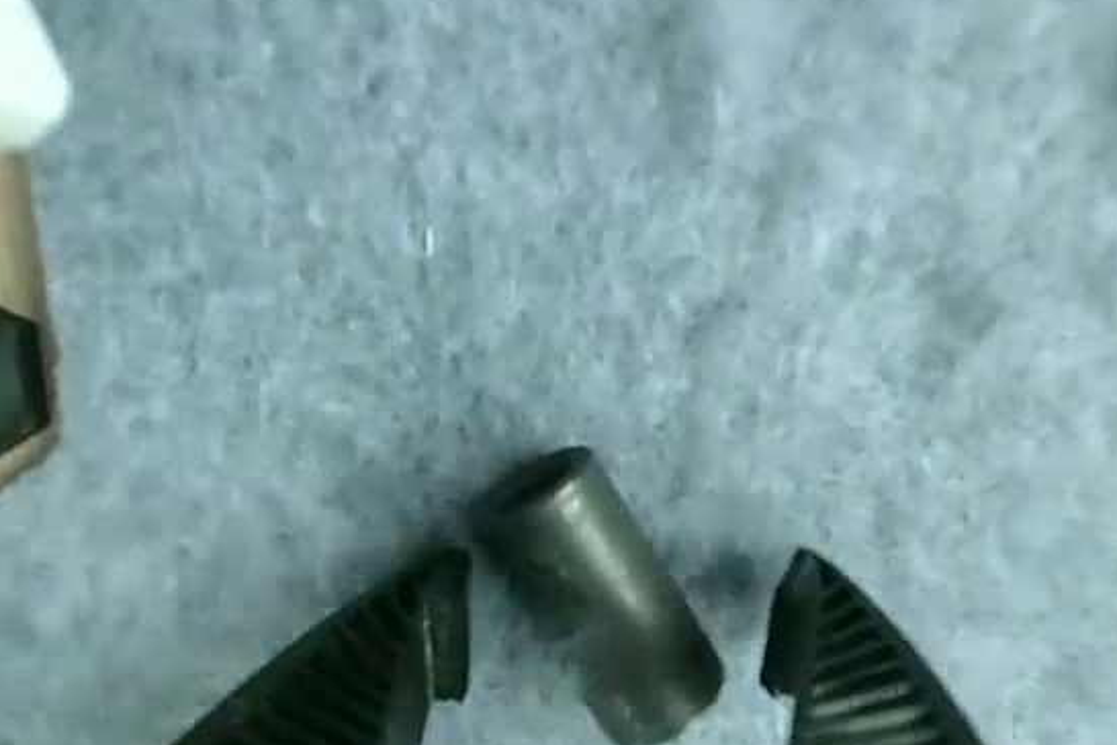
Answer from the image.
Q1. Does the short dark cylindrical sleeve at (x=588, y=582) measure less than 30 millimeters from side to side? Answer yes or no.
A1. yes

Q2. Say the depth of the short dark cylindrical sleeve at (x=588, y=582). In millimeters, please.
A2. 109 millimeters

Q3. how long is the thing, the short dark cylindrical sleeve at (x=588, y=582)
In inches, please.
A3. 1.5 inches

